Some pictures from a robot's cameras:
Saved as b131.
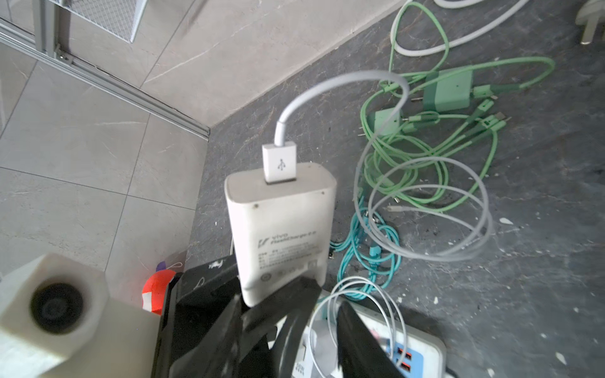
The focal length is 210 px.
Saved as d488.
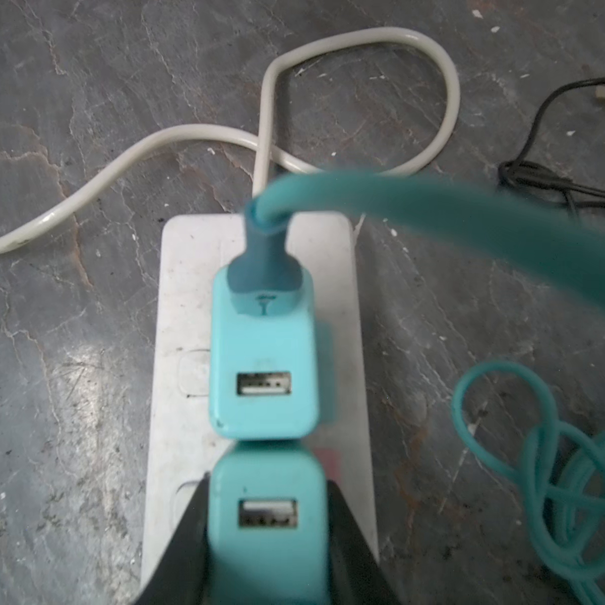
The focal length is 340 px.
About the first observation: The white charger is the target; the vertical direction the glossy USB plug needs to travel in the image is down.
